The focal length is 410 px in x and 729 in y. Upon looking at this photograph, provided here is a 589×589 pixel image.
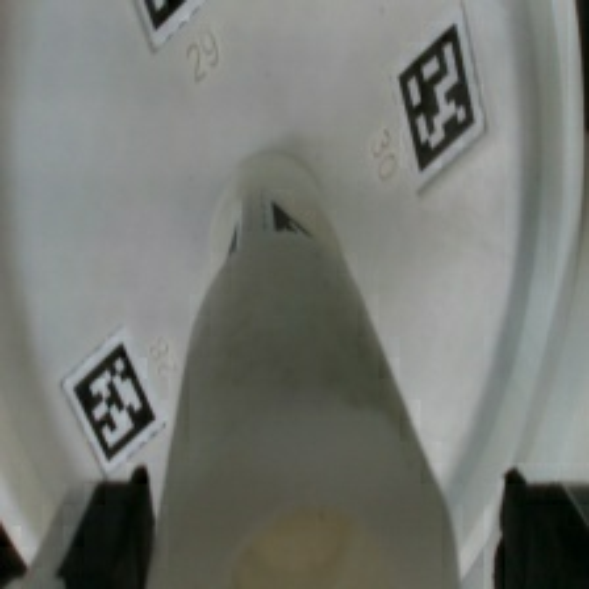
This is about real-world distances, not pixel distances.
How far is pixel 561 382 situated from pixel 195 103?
0.14 metres

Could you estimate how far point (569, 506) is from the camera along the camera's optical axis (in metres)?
0.07

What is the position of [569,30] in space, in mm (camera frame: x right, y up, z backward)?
(81, 44, -124)

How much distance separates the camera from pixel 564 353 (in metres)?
0.15

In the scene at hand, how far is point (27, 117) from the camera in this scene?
12.6 centimetres

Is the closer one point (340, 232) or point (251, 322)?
point (251, 322)

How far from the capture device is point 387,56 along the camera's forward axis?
133mm

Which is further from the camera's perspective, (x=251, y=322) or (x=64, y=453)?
(x=64, y=453)

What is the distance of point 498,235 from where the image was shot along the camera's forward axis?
14.9cm

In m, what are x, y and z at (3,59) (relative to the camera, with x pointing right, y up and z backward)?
(-0.087, 0.038, -0.122)

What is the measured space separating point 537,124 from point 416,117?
41mm

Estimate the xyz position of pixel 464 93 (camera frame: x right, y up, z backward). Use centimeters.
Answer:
(5.5, 3.7, -13.8)

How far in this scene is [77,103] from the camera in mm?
127

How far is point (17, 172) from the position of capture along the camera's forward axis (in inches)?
5.07

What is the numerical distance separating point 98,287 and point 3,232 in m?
0.03

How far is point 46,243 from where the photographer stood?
0.13 m

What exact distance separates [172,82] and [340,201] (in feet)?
0.19

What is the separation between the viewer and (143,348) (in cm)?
14.4

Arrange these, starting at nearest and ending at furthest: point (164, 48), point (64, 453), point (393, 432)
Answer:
point (393, 432) < point (164, 48) < point (64, 453)

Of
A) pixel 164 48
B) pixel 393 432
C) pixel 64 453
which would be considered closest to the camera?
pixel 393 432

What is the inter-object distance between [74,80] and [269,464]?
0.11 metres

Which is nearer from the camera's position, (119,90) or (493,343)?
(119,90)

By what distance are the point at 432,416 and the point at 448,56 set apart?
75mm
